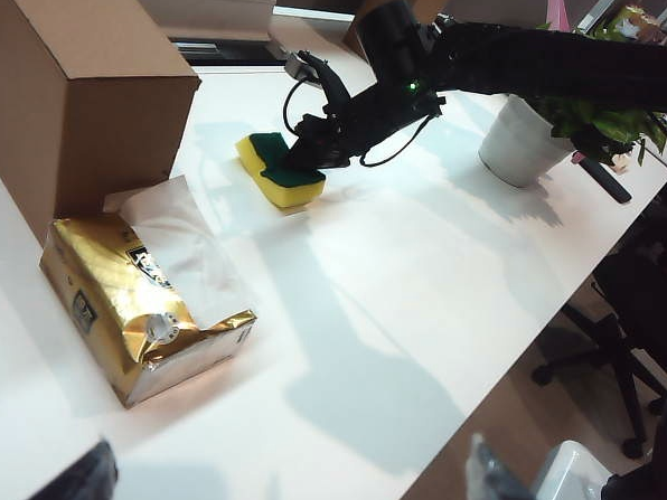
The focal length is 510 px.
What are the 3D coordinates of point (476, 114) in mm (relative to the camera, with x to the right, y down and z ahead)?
(315, -299, 1127)

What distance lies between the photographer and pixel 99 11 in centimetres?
35.6

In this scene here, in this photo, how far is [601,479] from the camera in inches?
21.44

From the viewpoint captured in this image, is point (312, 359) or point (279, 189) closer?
point (312, 359)

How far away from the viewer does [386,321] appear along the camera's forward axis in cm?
54.8

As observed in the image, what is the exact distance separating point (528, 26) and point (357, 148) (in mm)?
1499

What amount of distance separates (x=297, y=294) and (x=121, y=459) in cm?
22.3

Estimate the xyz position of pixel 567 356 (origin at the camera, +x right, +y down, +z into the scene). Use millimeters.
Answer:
(943, 428, 2034)

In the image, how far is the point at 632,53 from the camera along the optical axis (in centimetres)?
39.9

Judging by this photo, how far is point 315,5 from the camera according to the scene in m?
0.984

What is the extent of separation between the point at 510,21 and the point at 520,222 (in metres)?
1.068

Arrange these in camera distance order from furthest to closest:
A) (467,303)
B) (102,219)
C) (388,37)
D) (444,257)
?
(444,257)
(467,303)
(388,37)
(102,219)

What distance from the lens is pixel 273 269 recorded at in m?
0.522

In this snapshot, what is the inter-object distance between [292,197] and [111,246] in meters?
0.248

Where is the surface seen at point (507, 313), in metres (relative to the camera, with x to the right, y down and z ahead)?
(0.230, 0.084, 0.669)

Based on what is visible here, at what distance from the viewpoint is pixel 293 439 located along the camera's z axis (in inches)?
16.02

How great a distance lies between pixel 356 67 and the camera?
97.3 cm

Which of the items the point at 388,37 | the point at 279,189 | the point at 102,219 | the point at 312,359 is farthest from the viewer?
the point at 279,189

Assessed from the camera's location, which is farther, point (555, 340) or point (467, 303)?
point (555, 340)

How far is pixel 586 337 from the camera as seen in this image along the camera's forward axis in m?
2.297

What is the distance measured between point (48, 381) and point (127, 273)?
9.0cm

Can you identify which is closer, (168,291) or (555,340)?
(168,291)

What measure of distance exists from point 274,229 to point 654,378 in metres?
2.007
